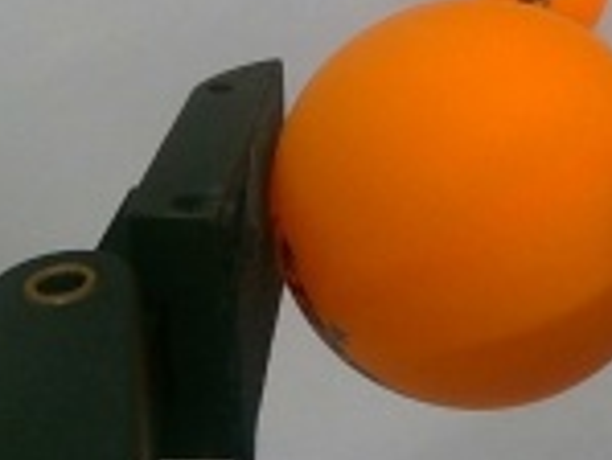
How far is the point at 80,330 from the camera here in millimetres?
69

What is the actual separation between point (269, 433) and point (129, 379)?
0.169m

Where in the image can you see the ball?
[474, 199]

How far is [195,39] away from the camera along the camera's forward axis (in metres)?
0.270

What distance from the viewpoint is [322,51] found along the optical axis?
27.4 cm

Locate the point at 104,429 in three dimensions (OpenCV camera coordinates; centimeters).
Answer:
(-1.3, 1.3, 6.0)

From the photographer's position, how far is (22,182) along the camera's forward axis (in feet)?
0.811

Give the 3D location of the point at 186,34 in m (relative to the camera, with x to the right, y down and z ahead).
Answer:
(-0.036, -0.060, 0.270)

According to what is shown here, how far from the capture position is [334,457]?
8.98 inches

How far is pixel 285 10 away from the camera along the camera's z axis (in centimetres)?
27.7

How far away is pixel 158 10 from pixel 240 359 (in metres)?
0.211

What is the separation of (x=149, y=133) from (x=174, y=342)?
18.3cm

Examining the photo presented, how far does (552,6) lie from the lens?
25.2 centimetres

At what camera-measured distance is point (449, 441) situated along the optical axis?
23.3 centimetres
